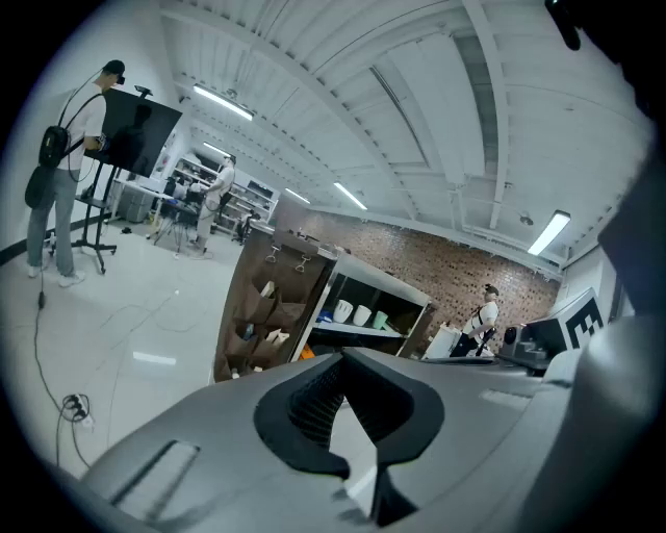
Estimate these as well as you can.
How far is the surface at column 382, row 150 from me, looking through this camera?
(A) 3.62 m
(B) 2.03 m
B

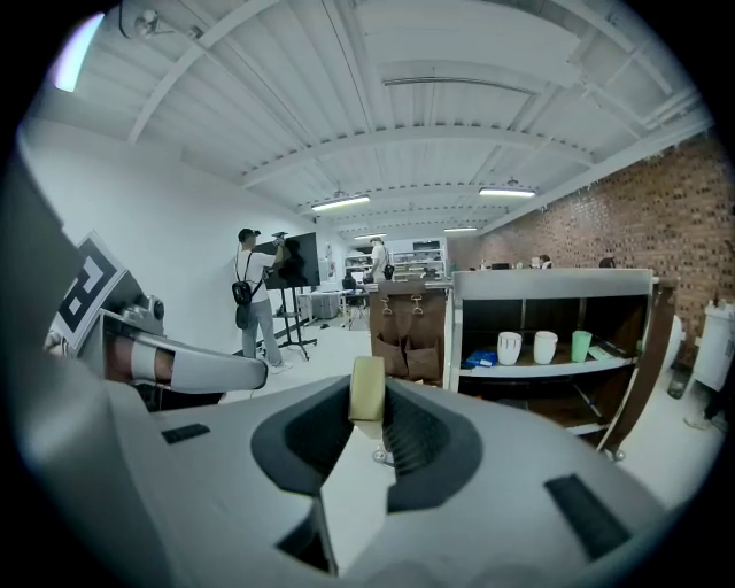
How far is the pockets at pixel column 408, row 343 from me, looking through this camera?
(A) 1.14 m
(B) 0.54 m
B

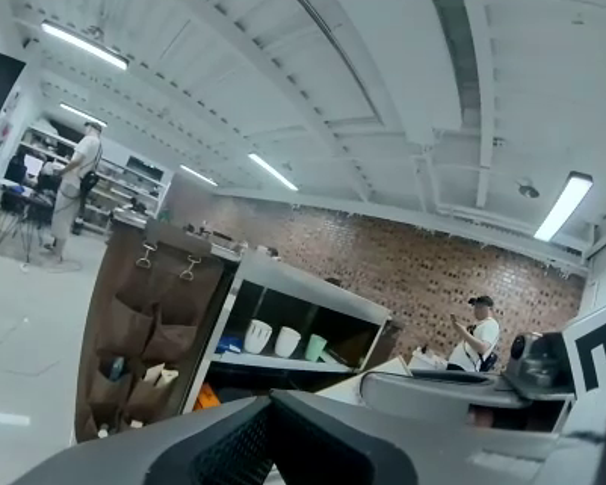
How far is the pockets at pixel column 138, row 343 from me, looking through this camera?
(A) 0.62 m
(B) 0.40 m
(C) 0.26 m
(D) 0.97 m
B

